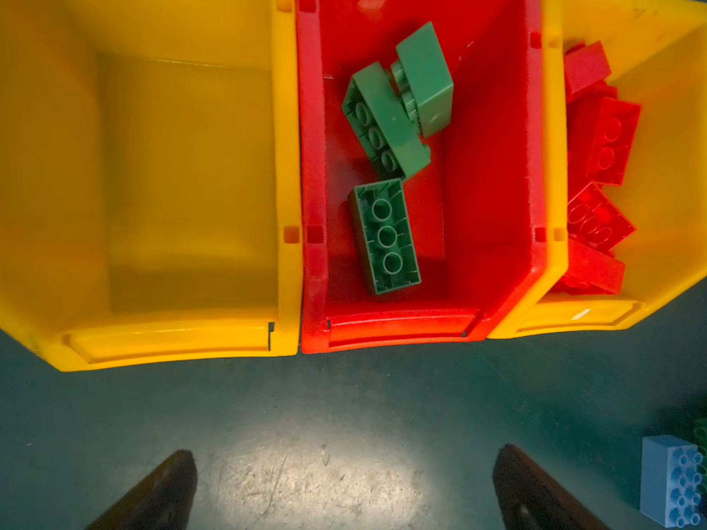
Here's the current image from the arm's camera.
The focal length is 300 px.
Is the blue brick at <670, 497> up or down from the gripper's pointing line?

Go down.

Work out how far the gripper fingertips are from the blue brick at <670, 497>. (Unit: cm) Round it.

I'd put it at 33cm.

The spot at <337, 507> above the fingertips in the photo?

No.

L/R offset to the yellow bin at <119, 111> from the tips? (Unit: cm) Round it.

For the yellow bin at <119, 111>: 13cm left.

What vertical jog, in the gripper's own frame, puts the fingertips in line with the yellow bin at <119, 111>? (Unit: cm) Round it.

The gripper should go 9cm up.

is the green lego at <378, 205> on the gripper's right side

Yes.

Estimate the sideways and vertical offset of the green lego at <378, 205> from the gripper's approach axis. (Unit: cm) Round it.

The gripper should go 2cm right and 4cm up.

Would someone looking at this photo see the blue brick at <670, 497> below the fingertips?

Yes.

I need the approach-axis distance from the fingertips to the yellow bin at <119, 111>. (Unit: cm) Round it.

That'd be 14cm.

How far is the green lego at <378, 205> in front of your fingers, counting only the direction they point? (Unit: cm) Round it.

13cm forward.

